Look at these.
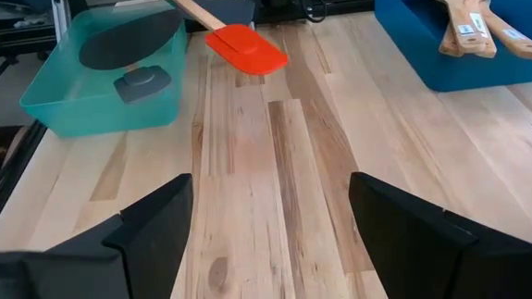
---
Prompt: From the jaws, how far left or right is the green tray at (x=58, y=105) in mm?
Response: 241 mm to the left

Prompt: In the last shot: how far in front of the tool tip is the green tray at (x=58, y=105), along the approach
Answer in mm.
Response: 251 mm

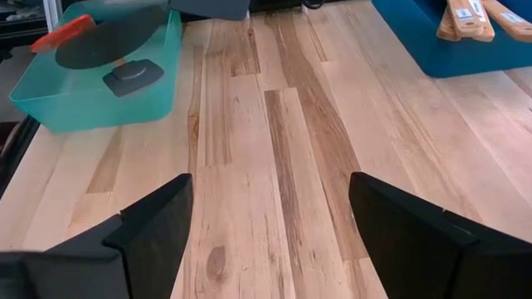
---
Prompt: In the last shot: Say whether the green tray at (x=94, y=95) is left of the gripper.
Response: Yes

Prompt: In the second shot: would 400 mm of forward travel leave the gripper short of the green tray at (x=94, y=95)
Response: No

